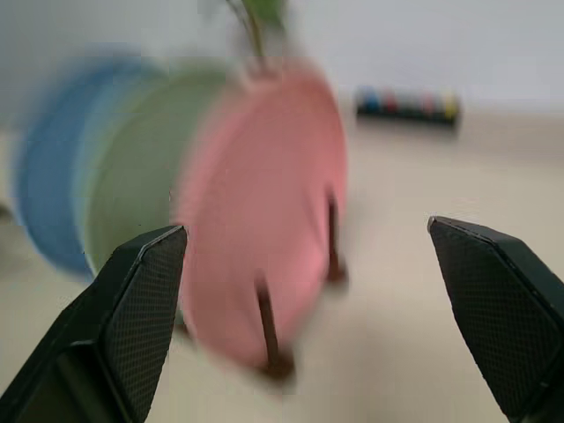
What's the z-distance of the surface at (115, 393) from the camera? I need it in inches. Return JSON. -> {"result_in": 2.4}
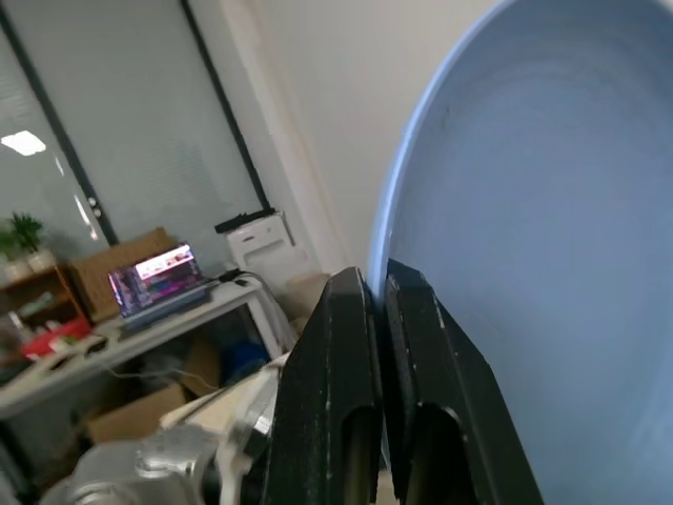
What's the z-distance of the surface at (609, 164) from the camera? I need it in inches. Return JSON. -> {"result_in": 5.9}
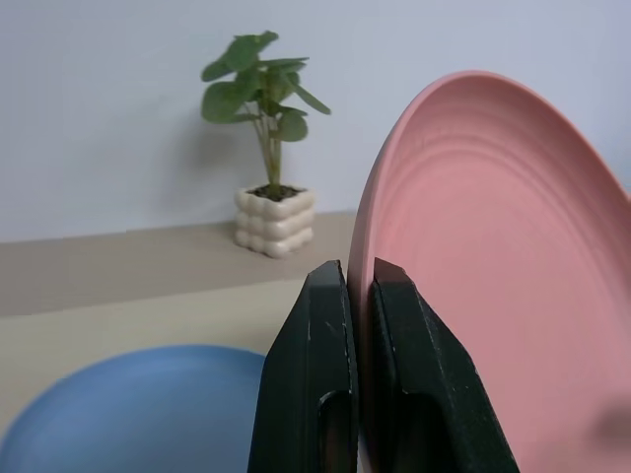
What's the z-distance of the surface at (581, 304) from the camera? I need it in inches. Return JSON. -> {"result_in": 7.2}
